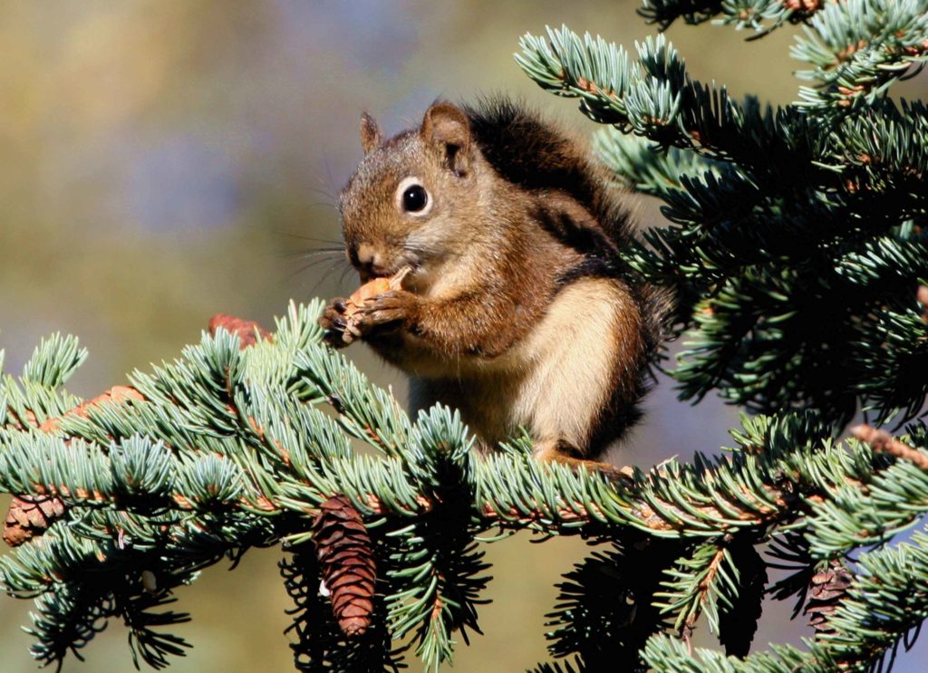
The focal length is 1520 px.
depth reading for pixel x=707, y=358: 600 mm
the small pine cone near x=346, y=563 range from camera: 522 mm
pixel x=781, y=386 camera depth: 609 mm
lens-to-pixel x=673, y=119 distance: 540 mm
